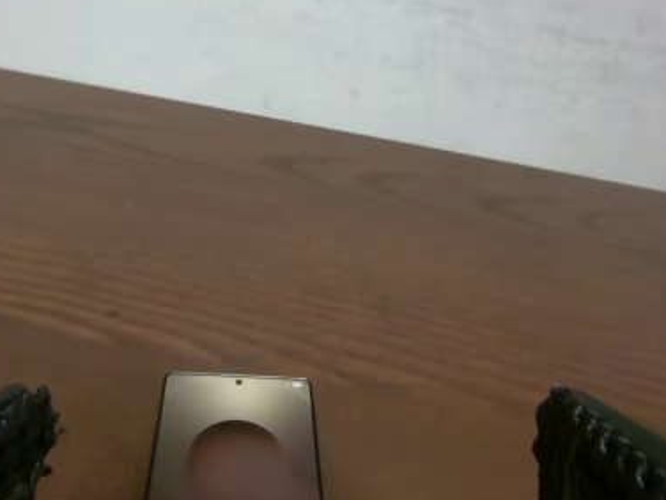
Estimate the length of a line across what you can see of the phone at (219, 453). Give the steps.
Actual span: about 7.7 cm
Edge pixels: (153, 453), (316, 453)
Span in pixels = 316 - 153 = 163 px
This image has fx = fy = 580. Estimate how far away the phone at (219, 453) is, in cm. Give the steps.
Depth = focal length * actual span / span in pixels = 580 * 7.7 / 163 = 27.4 cm
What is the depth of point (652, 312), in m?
0.429
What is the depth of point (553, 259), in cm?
46.8
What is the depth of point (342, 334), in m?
0.353
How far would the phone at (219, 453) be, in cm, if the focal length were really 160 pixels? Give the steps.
Depth = focal length * actual span / span in pixels = 160 * 7.7 / 163 = 7.6 cm
